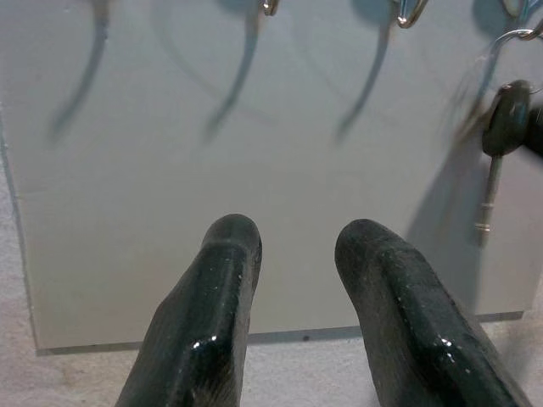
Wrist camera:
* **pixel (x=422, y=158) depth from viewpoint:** 19 cm
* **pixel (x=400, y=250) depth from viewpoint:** 8 cm
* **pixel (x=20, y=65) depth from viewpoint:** 14 cm
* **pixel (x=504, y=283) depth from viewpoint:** 23 cm
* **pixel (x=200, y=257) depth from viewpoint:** 8 cm
